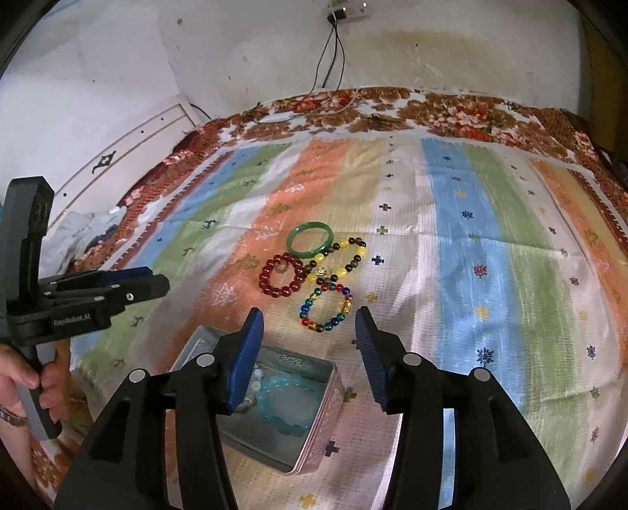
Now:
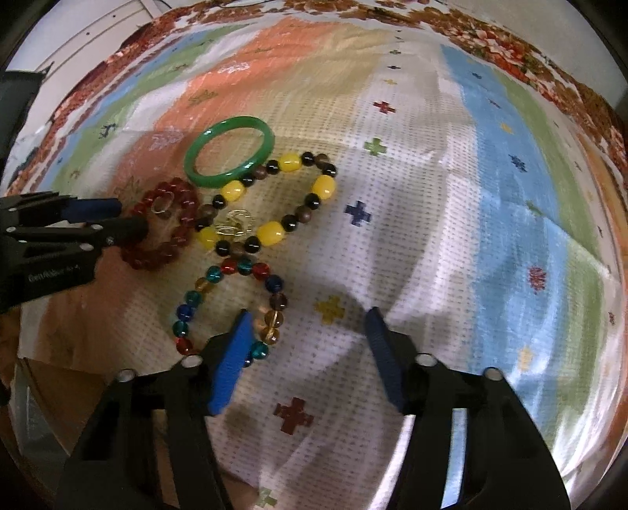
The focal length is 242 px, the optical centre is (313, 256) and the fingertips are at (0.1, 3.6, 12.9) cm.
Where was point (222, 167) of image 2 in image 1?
[309, 248]
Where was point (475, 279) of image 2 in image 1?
[438, 278]
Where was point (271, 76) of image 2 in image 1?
[320, 194]
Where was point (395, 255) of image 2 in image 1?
[397, 273]
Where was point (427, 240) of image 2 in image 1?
[411, 265]
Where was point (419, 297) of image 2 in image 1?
[410, 287]
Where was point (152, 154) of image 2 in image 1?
[259, 242]
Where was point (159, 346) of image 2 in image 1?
[289, 326]
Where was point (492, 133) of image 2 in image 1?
[448, 202]
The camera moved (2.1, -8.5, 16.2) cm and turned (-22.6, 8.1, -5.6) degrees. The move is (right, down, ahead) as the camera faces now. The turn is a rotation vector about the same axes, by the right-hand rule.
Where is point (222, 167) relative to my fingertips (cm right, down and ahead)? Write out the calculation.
Match in image 1: (309, 248)
Lens distortion: too large to triangulate
Depth ~ 15.9 cm
Right of the camera ~ -6.6 cm
Down from the camera ~ -6.5 cm
Offset = (right, down, depth) - fingertips = (-6.6, -6.5, 15.9) - (0.1, 3.6, 12.9) = (-6.7, -10.1, 3.0) cm
Between the fingers? no
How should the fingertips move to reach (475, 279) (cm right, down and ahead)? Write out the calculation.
Match in image 1: (438, 278)
Lens distortion: significant, but it mostly cancels in the depth
Corrected for the turn = (438, 278) rotated by (22.6, -8.1, 5.6) degrees = (402, 192)
Shift in y = 192 - 279 = -87 px
Pixels from centre = 192 - 256 = -64 px
Depth = (focal length * move down - pixels from centre * move ahead) / shift = (242 * (-8.5) - (-64) * 16.2) / (-87) = (-2057 - (-1036.8)) / (-87) = -1020.2 / (-87) = 11.7 cm
Right of the camera ~ 9.4 cm
Down from the camera ~ 1.3 cm
Offset = (right, down, depth) - fingertips = (9.4, 1.3, 11.7) - (0.1, 3.6, 12.9) = (9.3, -2.3, -1.2) cm
Between the fingers? no
